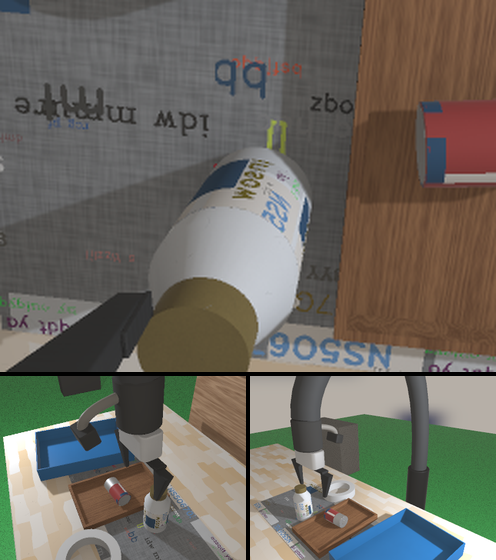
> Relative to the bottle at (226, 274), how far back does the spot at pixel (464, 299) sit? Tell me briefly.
Around 3.0 inches, I think.
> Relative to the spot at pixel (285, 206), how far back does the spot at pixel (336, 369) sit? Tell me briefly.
Around 3.1 inches, I think.
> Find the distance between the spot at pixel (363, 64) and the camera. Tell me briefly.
Estimated at 7.2 inches.
